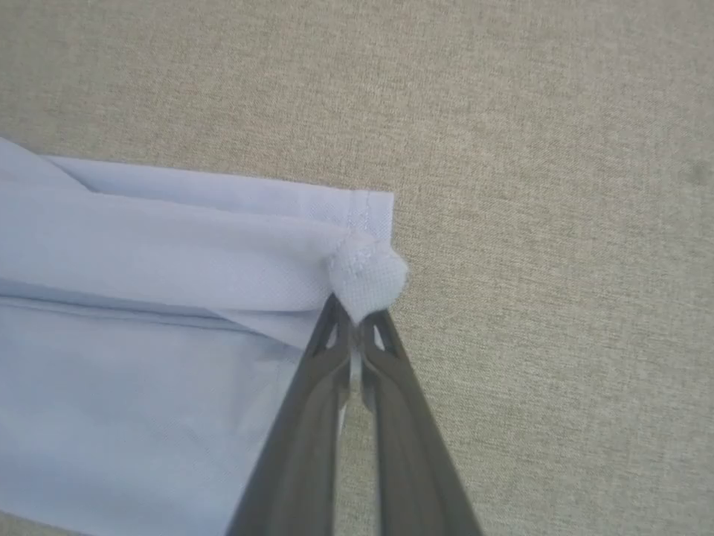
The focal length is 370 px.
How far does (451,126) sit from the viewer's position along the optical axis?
0.549 feet

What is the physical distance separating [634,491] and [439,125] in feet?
0.582

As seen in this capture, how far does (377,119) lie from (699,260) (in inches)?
6.15

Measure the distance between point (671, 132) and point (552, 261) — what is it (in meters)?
0.087

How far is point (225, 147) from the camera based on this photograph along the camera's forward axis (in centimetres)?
16.4

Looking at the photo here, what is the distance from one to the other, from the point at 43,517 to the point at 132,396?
0.218ft

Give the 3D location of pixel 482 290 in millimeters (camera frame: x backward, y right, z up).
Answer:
(-158, 53, -10)

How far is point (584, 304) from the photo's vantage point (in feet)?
0.523

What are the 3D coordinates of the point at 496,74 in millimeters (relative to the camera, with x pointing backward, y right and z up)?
(-172, 65, 90)

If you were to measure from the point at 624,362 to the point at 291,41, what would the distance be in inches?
8.19

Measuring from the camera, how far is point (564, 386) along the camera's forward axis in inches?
6.13

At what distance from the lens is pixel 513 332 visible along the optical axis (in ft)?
0.515

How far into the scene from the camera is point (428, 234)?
0.160m

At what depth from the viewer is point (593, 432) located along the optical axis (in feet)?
0.507

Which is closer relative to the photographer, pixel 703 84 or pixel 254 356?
pixel 254 356

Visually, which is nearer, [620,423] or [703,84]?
[620,423]

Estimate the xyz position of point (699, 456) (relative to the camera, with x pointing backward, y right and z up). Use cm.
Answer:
(-15.5, 14.6, -8.0)

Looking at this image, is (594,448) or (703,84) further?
(703,84)

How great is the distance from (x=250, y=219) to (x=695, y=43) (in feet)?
0.775

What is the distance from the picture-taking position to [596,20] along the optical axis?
7.11 inches

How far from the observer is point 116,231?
148mm
